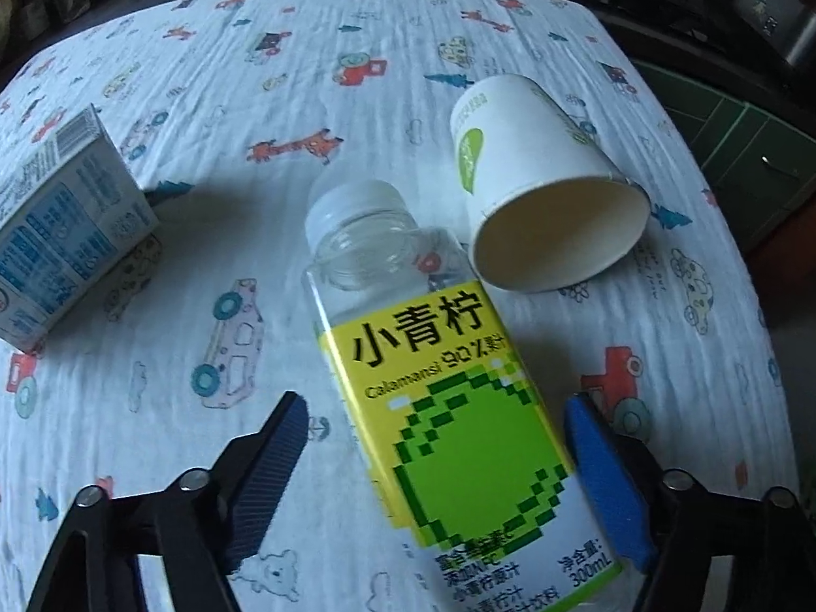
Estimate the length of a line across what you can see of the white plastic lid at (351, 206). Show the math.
Real size ≈ 3.6 cm
Endpoints: (304, 226), (396, 189)
Apparent size = √((396 − 304)² + (226 − 189)²) = 99 px
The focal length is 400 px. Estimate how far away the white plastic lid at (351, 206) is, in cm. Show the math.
Distance = focal length × real size / apparent size = 400 × 3.6 / 99 = 14.5 cm
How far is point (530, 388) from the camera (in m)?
0.107
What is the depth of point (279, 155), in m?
0.193
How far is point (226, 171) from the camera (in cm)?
18.5
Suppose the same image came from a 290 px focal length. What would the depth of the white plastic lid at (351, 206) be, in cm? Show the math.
Distance = focal length × real size / apparent size = 290 × 3.6 / 99 = 10.5 cm
